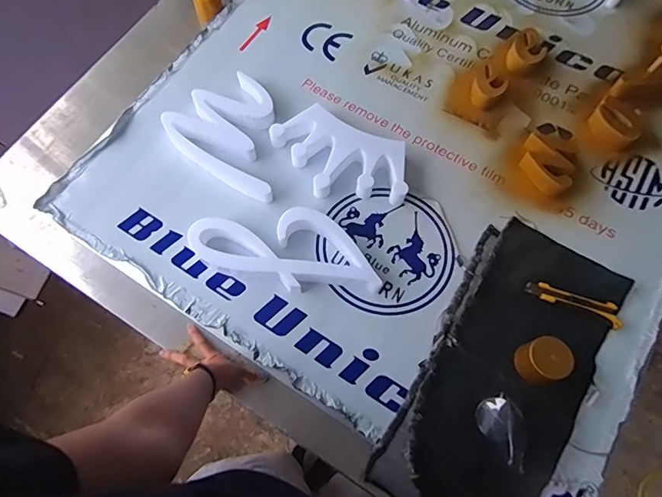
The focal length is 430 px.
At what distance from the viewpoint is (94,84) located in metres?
0.957

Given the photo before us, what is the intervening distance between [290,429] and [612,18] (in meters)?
1.119

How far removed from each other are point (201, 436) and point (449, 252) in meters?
1.047

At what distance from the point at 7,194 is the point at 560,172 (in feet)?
3.599

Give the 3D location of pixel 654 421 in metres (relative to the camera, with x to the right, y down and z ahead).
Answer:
(1.019, 0.546, 1.439)

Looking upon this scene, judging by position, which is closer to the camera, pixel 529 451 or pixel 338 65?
pixel 529 451

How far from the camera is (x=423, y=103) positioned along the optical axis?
3.024ft

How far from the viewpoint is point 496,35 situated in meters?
0.992

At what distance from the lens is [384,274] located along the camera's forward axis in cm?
77.9

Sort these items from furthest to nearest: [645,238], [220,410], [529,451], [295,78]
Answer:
[220,410] > [295,78] > [645,238] > [529,451]

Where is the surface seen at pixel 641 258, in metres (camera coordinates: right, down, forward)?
(0.540, 0.017, 0.794)

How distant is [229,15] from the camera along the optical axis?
3.276 ft

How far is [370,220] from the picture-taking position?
2.686 feet

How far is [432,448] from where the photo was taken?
0.689 meters

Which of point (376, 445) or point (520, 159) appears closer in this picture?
point (376, 445)

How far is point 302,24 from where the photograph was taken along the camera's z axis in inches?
38.85

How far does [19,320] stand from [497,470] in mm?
1694

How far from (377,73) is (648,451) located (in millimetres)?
1411

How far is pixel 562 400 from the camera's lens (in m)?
0.671

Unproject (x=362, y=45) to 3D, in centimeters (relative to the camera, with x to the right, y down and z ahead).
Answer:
(6.9, -45.4, 97.3)

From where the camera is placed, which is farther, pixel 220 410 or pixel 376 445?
pixel 220 410

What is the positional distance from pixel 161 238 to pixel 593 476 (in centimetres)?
79.8

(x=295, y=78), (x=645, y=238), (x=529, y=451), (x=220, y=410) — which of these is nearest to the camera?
(x=529, y=451)
